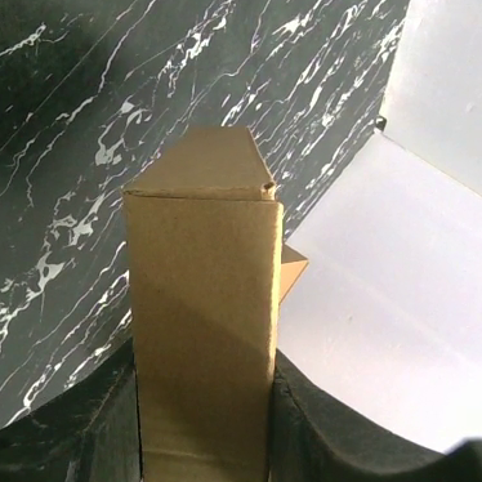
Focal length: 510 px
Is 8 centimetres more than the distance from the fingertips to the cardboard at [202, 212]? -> Yep
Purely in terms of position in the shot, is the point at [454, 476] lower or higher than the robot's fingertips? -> Lower
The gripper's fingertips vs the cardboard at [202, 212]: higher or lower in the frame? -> Lower
